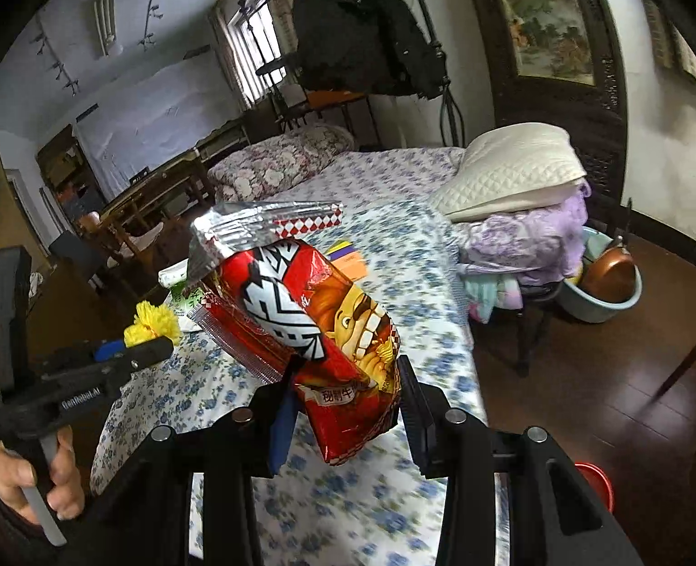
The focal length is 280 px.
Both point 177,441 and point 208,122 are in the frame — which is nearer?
point 177,441

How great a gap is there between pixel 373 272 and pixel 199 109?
345.4 cm

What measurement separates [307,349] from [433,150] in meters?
1.267

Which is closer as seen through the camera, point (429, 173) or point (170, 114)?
point (429, 173)

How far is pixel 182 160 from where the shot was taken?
1.595 meters

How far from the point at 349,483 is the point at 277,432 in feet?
0.456

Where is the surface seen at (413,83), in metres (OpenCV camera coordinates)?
(0.256, -0.801, 0.892)

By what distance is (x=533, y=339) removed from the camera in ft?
2.295

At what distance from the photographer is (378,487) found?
15.9 centimetres

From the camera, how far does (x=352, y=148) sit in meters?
1.559

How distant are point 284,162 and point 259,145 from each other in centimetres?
33.5

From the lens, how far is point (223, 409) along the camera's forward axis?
0.810 feet

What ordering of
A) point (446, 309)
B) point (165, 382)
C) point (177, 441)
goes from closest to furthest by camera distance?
point (177, 441) → point (446, 309) → point (165, 382)

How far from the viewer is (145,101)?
6.564ft

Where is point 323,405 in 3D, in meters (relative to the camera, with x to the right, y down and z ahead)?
(-0.009, 0.044, 0.093)

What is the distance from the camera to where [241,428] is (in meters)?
0.069

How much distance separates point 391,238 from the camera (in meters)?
0.381
